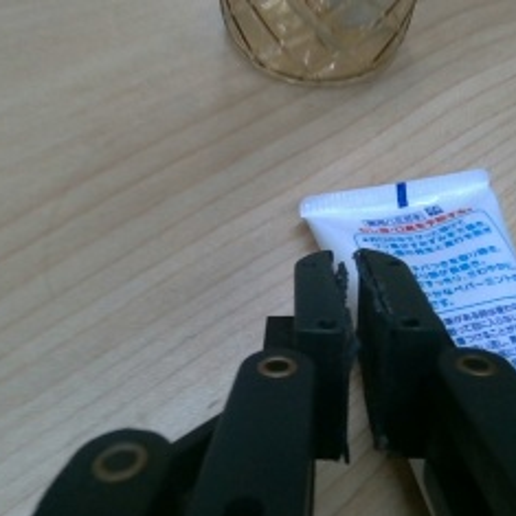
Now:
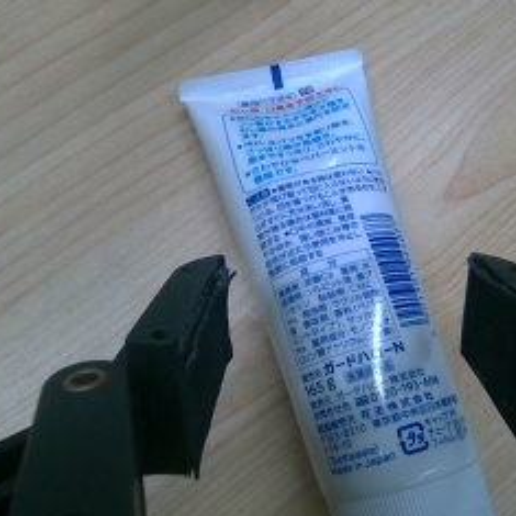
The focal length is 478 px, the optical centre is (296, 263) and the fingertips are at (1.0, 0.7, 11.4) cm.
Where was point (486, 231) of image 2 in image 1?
out of view
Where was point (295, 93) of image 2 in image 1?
[422, 212]
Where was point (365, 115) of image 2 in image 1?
[508, 240]
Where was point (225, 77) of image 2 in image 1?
[349, 195]
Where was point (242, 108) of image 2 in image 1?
[370, 228]
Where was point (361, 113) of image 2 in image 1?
[504, 238]
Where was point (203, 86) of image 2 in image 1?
[326, 203]
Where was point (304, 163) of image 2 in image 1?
[459, 295]
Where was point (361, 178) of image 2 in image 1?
out of view
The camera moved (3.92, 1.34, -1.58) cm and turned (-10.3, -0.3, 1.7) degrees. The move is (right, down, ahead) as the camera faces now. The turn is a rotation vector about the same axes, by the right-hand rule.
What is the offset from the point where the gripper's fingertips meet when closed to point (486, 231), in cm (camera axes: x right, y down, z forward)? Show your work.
In image 1: out of view, so can't triangulate
Depth by eye ≈ 15.7 cm
Right of the camera = (x - centre x) × depth / focal length = (486 - 296) × 15.7 / 478 = 6.2 cm
Down from the camera = (y - centre y) × depth / focal length = (231 - 263) × 15.7 / 478 = -1.1 cm
From the fingertips = (right, down, depth) - fingertips = (6.2, -1.1, 15.7) - (1.0, 0.7, 11.4) = (5.2, -1.8, 4.3) cm
Is that point where the fingertips would close? no
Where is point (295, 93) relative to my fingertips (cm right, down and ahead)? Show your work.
In image 1: (422, 212)
Lens distortion: small
With the camera's turn undone = (422, 212) rotated by (10.3, 0.3, -1.7) degrees = (426, 118)
Parallax in x = 426 - 295 = 131 px
Pixels from centre = 426 - 296 = 130 px
Depth = (focal length × move right - pixels from centre × move ahead) / parallax = (478 × 3.92 - 130 × (-1.58)) / 131 = (1873.76 - (-205.4)) / 131 = 2079.16 / 131 = 15.9 cm
Right of the camera = (x - centre x) × depth / focal length = (295 - 296) × 15.9 / 478 = 0.0 cm
Down from the camera = (y - centre y) × depth / focal length = (93 - 263) × 15.9 / 478 = -5.7 cm
From the fingertips = (right, down, depth) - fingertips = (0.0, -5.7, 15.9) - (1.0, 0.7, 11.4) = (-1.0, -6.4, 4.5) cm
Is that point where the fingertips would close? no
